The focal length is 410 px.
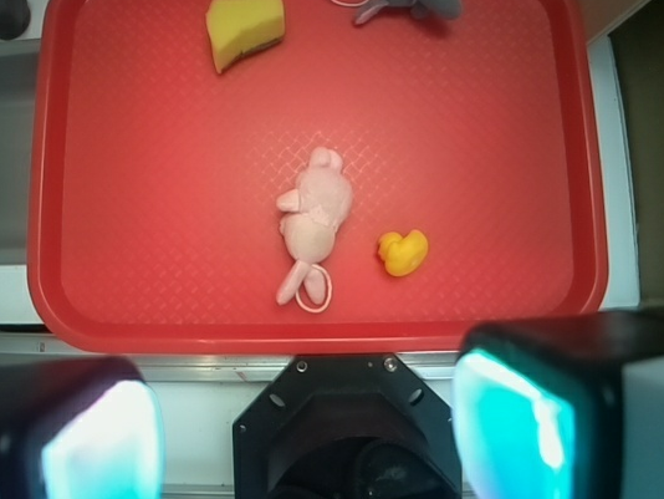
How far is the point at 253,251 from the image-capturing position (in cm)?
28.8

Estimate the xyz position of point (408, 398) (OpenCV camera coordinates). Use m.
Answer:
(0.048, 0.094, 0.261)

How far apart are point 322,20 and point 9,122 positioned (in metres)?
0.250

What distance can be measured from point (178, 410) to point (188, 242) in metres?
0.118

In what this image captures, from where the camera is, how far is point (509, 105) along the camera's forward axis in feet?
1.019

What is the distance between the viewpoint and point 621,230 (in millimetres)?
314

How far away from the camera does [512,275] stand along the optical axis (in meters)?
0.303

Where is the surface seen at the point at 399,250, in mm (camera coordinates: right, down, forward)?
(46, 1, 282)

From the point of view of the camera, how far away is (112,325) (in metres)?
0.276

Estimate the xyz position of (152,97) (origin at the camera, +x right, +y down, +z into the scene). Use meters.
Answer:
(-0.131, -0.111, 0.288)

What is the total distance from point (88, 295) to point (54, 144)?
0.363 ft

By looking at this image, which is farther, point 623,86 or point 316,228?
point 623,86

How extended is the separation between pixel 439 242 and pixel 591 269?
0.113 meters

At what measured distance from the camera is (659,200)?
0.983 ft

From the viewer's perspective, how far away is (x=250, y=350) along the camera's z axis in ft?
0.898

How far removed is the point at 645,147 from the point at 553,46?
0.106 meters

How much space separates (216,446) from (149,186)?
18.9cm

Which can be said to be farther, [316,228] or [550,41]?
[550,41]

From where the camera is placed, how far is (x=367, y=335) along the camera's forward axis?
281 mm

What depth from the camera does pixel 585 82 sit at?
30.3 cm
